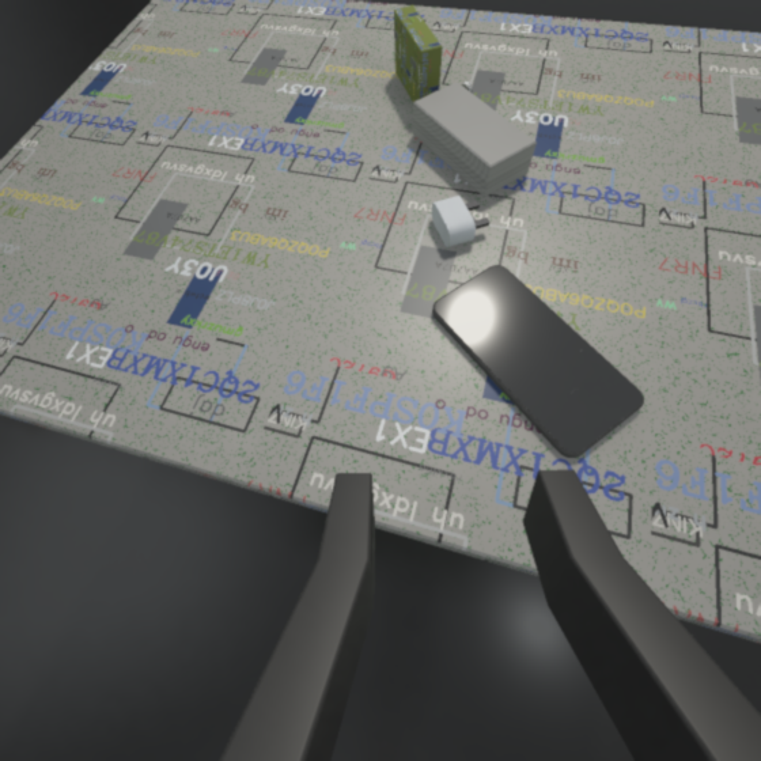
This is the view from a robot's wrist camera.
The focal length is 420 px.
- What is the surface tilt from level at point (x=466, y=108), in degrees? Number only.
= 0
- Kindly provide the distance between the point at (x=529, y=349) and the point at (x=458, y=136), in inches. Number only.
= 8.5
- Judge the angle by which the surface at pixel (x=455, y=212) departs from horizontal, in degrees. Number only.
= 0
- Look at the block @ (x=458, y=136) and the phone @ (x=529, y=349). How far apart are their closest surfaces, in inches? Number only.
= 3.3
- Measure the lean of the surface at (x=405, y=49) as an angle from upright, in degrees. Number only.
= 0
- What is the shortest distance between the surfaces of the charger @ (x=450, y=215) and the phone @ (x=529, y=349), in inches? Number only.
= 1.3
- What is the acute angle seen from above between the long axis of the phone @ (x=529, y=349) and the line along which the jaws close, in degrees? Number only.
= 56
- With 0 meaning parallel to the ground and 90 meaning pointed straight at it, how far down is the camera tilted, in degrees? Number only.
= 65
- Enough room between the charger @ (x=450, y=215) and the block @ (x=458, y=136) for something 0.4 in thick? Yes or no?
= Yes.
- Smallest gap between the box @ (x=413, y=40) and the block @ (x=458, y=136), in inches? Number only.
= 0.6
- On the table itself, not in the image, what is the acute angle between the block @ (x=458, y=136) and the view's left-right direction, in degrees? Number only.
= 57
